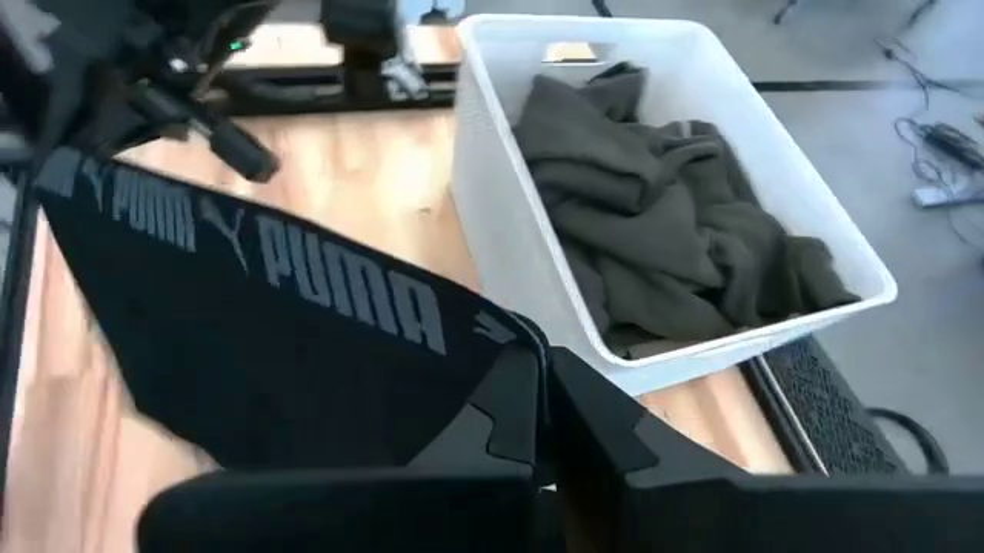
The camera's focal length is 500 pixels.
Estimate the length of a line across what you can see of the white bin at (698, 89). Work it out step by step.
Physical size ≈ 35.4 cm
Opposite edges: (469, 244), (777, 120)
Size in the image = √((777 - 469)² + (244 - 120)²) = 332 px
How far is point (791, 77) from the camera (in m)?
2.32
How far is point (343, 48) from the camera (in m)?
0.61
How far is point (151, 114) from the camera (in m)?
0.30
